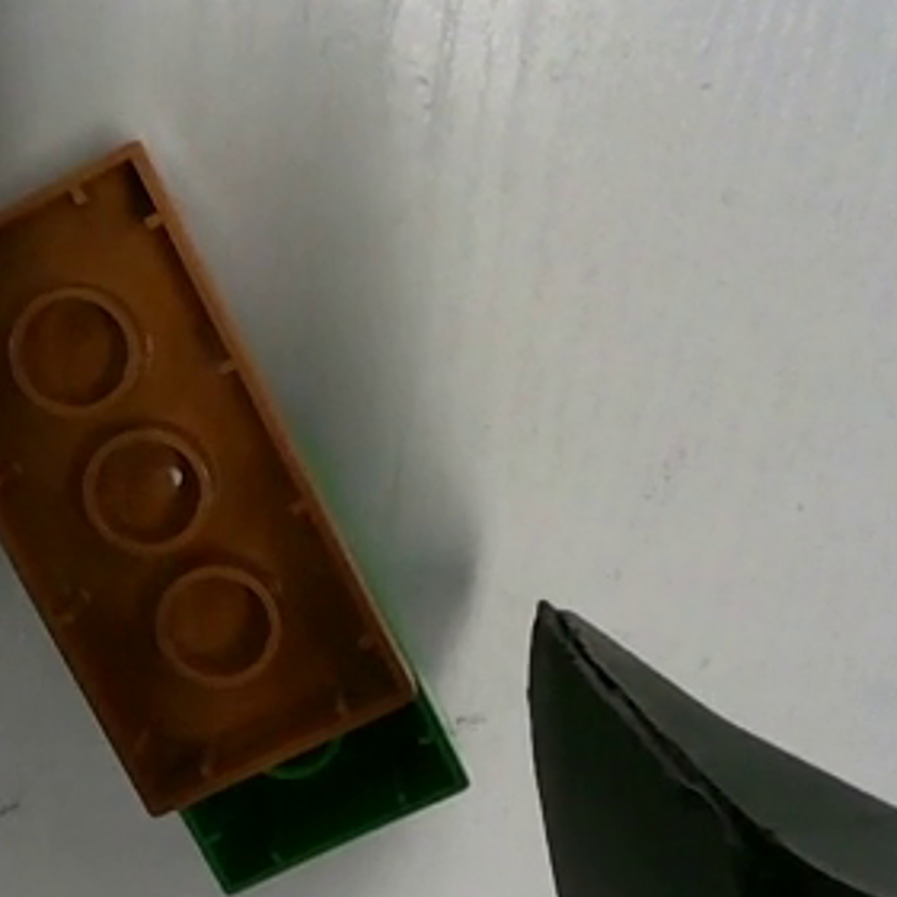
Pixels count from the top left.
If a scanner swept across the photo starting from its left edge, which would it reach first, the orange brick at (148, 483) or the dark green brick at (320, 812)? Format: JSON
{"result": "the orange brick"}
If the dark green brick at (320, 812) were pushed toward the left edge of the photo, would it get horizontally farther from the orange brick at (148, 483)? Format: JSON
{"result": "no"}
